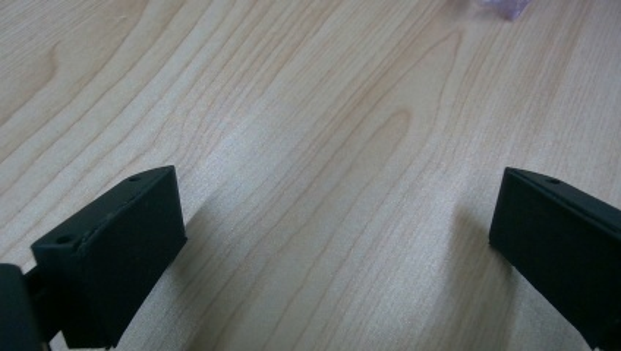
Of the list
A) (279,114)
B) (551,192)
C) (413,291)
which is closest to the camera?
(551,192)

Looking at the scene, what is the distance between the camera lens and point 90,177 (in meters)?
0.10

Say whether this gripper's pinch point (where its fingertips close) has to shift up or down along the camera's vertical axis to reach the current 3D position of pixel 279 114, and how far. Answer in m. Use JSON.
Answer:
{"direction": "up", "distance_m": 0.029}

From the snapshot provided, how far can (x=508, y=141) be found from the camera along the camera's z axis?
0.11 m

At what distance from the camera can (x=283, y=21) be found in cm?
13.3

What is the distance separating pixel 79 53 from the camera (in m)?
0.13

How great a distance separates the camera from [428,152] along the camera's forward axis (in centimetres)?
10.8

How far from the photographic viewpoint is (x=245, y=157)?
0.11 meters

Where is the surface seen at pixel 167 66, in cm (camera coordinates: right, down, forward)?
(-5.6, -4.3, 12.3)

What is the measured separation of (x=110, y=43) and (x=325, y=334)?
0.447 ft

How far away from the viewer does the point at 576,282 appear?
6.5 cm

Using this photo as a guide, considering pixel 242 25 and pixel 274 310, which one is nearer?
pixel 274 310

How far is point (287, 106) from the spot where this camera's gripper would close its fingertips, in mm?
37

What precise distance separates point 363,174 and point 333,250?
0.03 m

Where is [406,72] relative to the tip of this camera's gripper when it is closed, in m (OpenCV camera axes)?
(0.027, -0.047, 0.009)

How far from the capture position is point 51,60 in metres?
0.12

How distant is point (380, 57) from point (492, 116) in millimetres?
47

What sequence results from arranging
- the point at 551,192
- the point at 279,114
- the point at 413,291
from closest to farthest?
1. the point at 551,192
2. the point at 413,291
3. the point at 279,114

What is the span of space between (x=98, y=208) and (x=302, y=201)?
0.183ft

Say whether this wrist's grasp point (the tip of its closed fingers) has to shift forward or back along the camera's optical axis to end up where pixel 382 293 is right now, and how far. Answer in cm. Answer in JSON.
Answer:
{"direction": "back", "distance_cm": 2.3}

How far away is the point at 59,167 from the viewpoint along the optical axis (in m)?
0.11

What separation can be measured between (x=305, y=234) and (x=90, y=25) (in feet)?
0.42

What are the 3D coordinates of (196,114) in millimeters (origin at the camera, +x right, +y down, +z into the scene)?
(-41, -22, 114)

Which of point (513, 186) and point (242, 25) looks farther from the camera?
point (242, 25)

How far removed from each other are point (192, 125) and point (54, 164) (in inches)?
1.86

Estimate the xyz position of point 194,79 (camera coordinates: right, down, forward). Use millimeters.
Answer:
(-44, -37, 121)
